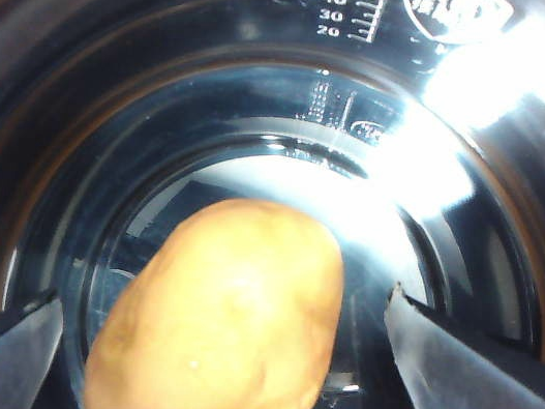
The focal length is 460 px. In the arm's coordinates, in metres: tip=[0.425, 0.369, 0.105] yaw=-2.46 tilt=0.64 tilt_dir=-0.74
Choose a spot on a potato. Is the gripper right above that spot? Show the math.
Potato: at (217, 326)
Going straight down, the gripper lands at: (225, 300)
Error right in the picture ≈ 0.002 m
Error up in the picture ≈ -0.008 m
Picture right, in the arm's axes = (cos(yaw), sin(yaw)) = (cos(-2.46), sin(-2.46)) = (-0.777, -0.630)
Picture up, in the arm's axes = (-sin(yaw), cos(yaw)) = (0.630, -0.777)
Move = error right · picture right + error up · picture up = 0.002 · (-0.777, -0.630) + (-0.008) · (0.630, -0.777) = (-0.007, 0.005) m
Goal = tip + move = (0.425, 0.369) + (-0.007, 0.005) = (0.418, 0.374) m
Length of the move = √((-0.007)² + 0.005²) = 0.009 m
Lined up (within 0.02 m)? 0.009 < 0.02, so yes
